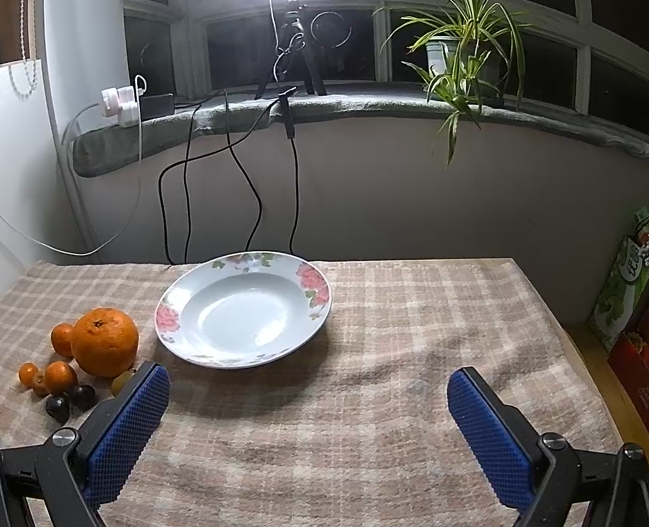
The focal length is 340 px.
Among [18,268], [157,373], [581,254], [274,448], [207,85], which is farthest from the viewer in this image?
[207,85]

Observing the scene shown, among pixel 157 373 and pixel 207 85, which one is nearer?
pixel 157 373

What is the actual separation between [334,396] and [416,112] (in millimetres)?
408

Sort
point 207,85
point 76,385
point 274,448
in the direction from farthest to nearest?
point 207,85 → point 76,385 → point 274,448

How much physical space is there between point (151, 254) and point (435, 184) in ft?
1.791

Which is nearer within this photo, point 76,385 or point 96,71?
point 76,385

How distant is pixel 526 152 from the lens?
46.5cm

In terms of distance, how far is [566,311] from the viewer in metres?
0.623

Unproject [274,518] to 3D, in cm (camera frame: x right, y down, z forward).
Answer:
(-3.0, 16.4, 17.0)

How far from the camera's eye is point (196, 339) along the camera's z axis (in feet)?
0.993

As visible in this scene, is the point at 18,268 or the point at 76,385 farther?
the point at 18,268

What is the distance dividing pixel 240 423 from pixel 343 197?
1.277ft

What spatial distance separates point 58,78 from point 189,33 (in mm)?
724

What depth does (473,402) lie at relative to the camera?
0.089 metres

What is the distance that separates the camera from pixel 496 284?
0.380 metres

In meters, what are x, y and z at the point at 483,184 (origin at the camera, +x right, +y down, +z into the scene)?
(0.263, -0.131, 0.502)

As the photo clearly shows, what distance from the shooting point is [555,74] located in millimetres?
956

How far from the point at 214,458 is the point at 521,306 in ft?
1.145

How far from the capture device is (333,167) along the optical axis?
1.677ft

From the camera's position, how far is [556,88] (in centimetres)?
98.8

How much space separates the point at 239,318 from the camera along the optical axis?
33.8 centimetres

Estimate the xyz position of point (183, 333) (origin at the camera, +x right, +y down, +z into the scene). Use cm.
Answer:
(-13.6, 6.7, 30.1)

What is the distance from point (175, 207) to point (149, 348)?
0.328m
